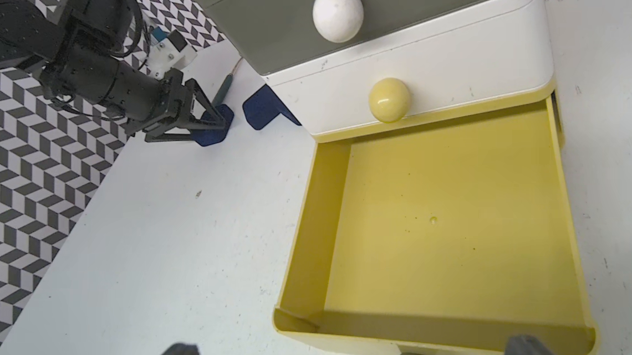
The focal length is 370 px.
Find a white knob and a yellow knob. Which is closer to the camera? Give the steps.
White knob: pixel (339, 6), depth: about 19.8 cm
Yellow knob: pixel (391, 96), depth: about 24.5 cm
Compare the depths: 19.8 < 24.5
Closer to the camera: white knob
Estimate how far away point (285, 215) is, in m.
0.388
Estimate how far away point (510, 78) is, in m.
0.232
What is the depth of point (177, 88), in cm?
48.5
